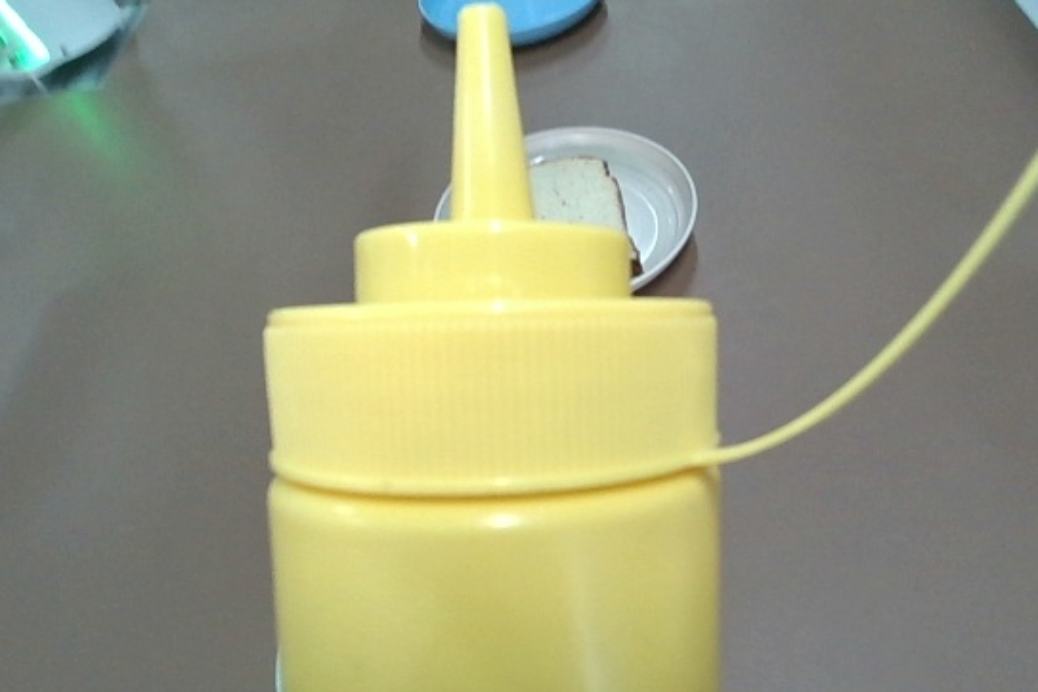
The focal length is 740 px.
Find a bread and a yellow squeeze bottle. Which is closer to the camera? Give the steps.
Bread: at (576, 190), depth ≈ 57.5 cm
Yellow squeeze bottle: at (496, 509), depth ≈ 7.5 cm
Compare the depths: 7.5 < 57.5
Closer: yellow squeeze bottle
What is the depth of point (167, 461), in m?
0.489
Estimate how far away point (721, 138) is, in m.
0.616
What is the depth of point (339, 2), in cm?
83.3
